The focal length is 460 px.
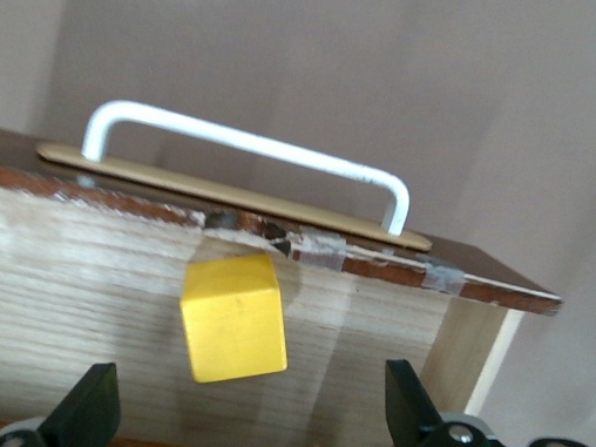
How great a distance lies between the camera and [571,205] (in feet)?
1.435

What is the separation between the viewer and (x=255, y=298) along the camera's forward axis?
0.218 meters

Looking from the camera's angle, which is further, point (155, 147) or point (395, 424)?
point (155, 147)

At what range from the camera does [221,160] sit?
1.202 ft

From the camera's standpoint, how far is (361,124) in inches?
14.82

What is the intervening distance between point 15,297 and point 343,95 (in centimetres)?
26.9

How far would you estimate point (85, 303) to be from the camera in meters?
0.260

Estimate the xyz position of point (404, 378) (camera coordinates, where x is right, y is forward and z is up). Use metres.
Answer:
(0.031, 0.137, -0.046)

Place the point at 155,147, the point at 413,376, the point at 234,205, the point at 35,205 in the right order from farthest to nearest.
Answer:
1. the point at 155,147
2. the point at 35,205
3. the point at 234,205
4. the point at 413,376

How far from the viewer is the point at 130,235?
25.2 centimetres

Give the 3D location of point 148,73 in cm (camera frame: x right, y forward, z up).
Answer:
(-11.3, 33.5, 11.4)

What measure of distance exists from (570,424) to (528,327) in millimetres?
155

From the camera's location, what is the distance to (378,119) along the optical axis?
14.85 inches

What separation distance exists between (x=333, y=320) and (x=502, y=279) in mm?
107

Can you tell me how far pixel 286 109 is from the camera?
0.362m

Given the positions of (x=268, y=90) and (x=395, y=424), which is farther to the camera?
(x=268, y=90)

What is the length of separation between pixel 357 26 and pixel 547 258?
0.293 m

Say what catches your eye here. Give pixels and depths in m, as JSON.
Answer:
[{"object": "white bar handle", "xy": [246, 143], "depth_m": 0.216}, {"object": "yellow block", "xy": [235, 317], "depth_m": 0.220}]
